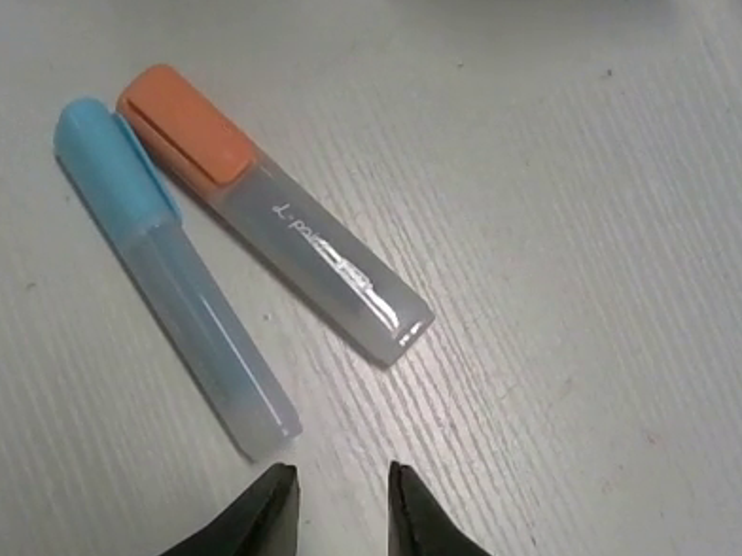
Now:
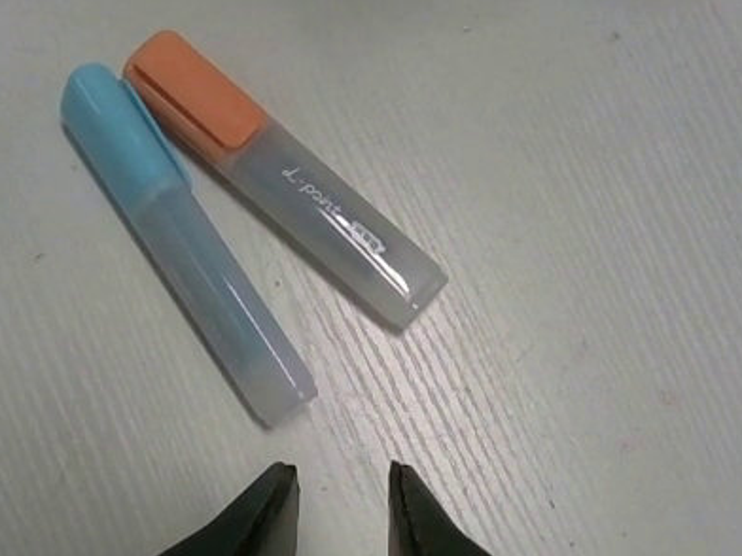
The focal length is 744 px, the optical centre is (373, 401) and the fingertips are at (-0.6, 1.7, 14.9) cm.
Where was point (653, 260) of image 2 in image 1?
[641, 298]
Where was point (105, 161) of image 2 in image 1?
[96, 195]
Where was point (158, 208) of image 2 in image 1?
[148, 244]
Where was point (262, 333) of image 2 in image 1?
[248, 369]
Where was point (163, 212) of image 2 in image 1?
[153, 248]
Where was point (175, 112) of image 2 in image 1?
[167, 146]
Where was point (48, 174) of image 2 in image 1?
[40, 205]
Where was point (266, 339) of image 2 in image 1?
[252, 375]
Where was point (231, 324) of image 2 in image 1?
[218, 360]
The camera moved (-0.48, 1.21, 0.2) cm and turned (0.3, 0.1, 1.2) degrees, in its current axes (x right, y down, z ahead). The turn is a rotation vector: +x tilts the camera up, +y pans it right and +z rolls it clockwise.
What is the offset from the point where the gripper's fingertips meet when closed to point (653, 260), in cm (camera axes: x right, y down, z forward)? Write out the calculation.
Match in image 1: (641, 298)
Lens distortion: small
Without the rotation = (641, 298) rotated by (-0.3, -0.1, -1.2) degrees = (637, 296)
Parallax in y = 296 - 260 = 36 px
Pixels from centre = 296 - 401 = -105 px
Depth = (focal length × move down - pixels from centre × move ahead) / parallax = (744 × 1.21 - (-105) × 0.2) / 36 = (900.24 - (-21)) / 36 = 921.24 / 36 = 25.6 cm
Right of the camera = (x - centre x) × depth / focal length = (653 - 373) × 25.6 / 744 = 9.6 cm
Down from the camera = (y - centre y) × depth / focal length = (260 - 401) × 25.6 / 744 = -4.9 cm
From the fingertips = (right, down, depth) - fingertips = (9.6, -4.9, 25.6) - (-0.6, 1.7, 14.9) = (10.2, -6.6, 10.7) cm
Would closing now pinch that exact spot? no
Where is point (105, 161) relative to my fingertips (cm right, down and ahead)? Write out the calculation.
Match in image 1: (96, 195)
Lens distortion: small
Without the rotation = (96, 195) rotated by (-0.3, -0.1, -1.2) degrees = (91, 205)
Parallax in y = 205 - 161 = 44 px
Pixels from centre = 205 - 401 = -196 px
Depth = (focal length × move down - pixels from centre × move ahead) / parallax = (744 × 1.21 - (-196) × 0.2) / 44 = (900.24 - (-39.2)) / 44 = 939.44 / 44 = 21.4 cm
Right of the camera = (x - centre x) × depth / focal length = (105 - 373) × 21.4 / 744 = -7.7 cm
Down from the camera = (y - centre y) × depth / focal length = (161 - 401) × 21.4 / 744 = -6.9 cm
From the fingertips = (right, down, depth) - fingertips = (-7.7, -6.9, 21.4) - (-0.6, 1.7, 14.9) = (-7.1, -8.6, 6.5) cm
Would closing now pinch that exact spot? no
